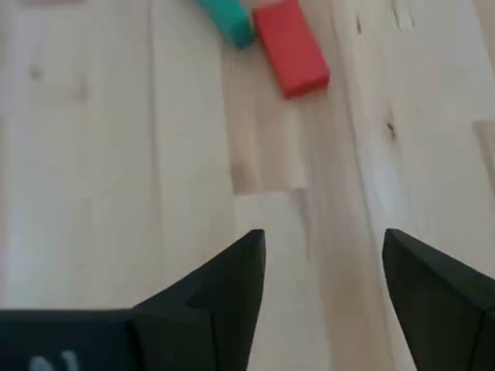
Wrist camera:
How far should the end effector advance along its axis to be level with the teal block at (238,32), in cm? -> I'd say 12.8 cm.
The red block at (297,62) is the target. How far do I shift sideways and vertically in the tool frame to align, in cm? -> The sideways and vertical offset from the gripper's axis to the red block at (297,62) is 0.8 cm to the left and 5.6 cm up.
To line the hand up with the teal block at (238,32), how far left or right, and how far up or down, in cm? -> Approximately 4.5 cm to the left and 7.3 cm up.
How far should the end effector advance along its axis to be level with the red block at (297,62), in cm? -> Looks like 12.2 cm.
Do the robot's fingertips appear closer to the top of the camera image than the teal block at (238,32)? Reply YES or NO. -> NO.
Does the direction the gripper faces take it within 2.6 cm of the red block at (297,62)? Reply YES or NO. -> NO
